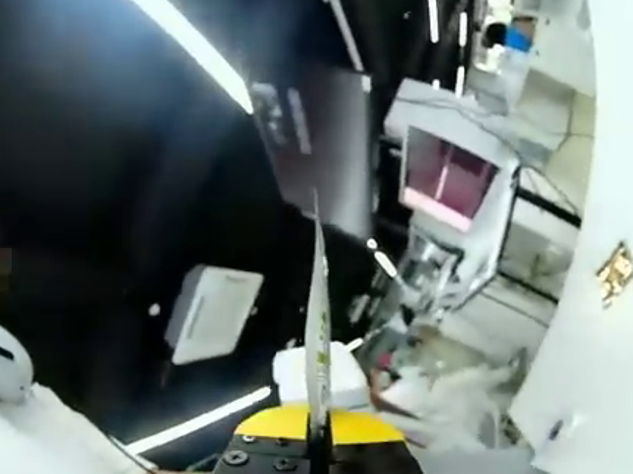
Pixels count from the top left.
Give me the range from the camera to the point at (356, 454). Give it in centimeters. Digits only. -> 7
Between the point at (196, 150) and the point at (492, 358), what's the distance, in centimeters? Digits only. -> 243
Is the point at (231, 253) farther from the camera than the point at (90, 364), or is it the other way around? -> point at (231, 253)
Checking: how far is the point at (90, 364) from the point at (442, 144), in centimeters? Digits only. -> 273
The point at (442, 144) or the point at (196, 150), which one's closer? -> point at (442, 144)
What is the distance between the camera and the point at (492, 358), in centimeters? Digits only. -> 147
